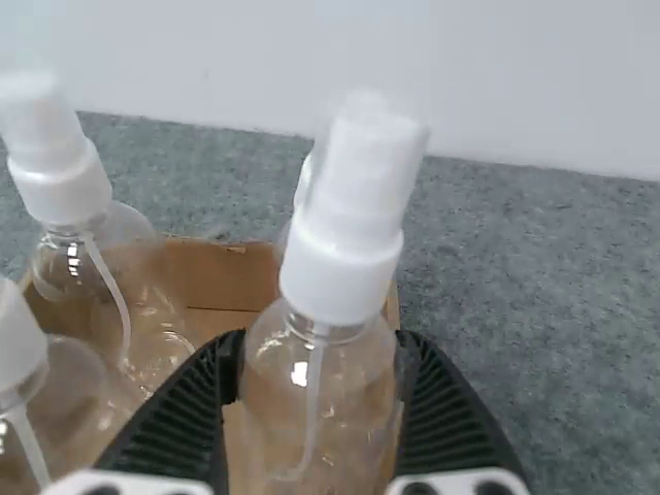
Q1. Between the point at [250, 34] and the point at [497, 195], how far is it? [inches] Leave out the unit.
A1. 8

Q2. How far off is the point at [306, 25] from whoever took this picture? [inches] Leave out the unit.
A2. 12

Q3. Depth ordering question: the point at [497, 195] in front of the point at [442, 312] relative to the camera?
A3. no

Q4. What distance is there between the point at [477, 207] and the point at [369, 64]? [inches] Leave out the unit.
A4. 5

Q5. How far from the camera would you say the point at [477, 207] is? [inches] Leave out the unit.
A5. 12

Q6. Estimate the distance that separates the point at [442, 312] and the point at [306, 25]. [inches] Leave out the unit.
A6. 8

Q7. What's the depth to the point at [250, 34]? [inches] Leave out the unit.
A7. 12

